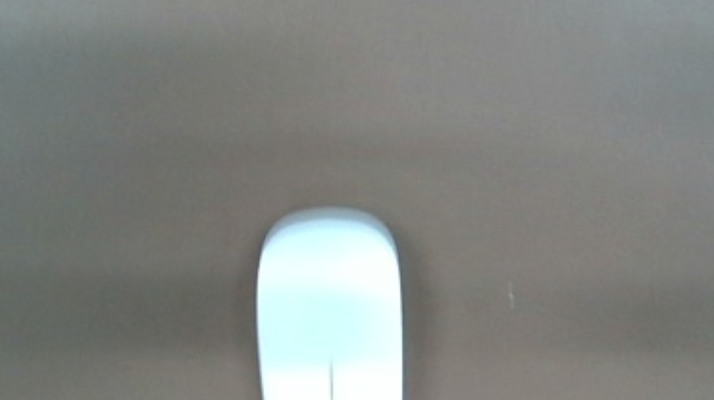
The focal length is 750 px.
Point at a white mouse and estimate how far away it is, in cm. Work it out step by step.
Position in the image: (328, 264)
Edge pixels: (258, 342), (401, 342)
Size in the image = 401 - 258 = 143 px
Real size ≈ 6.0 cm
Depth = focal length · real size / size in the image = 750 · 6.0 / 143 = 31.5 cm
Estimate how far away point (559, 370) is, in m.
0.328
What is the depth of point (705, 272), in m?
0.312
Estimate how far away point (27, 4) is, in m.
0.276
